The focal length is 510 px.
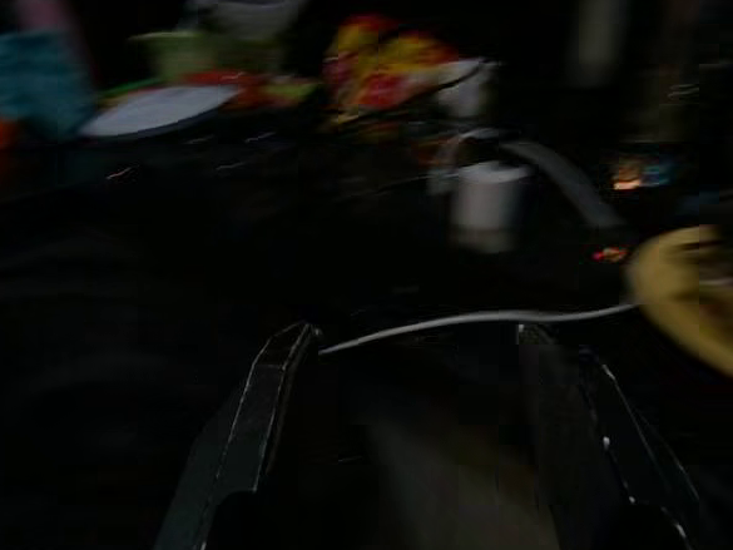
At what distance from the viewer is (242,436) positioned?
0.074 m

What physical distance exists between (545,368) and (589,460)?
0.023 m

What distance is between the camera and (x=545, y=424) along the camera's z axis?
91mm

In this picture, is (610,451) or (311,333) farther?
(311,333)

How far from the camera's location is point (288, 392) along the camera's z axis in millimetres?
81

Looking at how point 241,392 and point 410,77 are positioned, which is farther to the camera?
point 410,77

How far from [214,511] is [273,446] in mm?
12

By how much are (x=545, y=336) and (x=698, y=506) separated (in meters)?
0.042

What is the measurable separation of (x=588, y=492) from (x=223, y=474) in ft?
0.172

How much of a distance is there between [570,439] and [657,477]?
15 mm

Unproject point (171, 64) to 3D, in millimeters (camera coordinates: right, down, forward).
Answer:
(-295, -318, 780)

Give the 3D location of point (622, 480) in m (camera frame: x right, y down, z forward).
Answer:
(0.034, 0.027, 0.066)

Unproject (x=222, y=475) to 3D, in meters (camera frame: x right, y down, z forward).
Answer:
(-0.019, 0.027, 0.068)

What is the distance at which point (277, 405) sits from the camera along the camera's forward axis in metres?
0.079

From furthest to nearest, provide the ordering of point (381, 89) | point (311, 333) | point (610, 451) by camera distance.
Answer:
point (381, 89)
point (311, 333)
point (610, 451)

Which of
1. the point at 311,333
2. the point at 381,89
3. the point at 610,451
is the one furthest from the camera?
the point at 381,89

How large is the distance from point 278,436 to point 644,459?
51 millimetres

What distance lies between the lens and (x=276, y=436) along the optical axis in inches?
2.90

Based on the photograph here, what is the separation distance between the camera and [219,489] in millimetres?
66

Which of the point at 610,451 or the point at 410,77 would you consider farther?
the point at 410,77

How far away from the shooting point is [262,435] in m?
0.074

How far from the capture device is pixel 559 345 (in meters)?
0.094

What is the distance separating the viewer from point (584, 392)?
0.256 ft
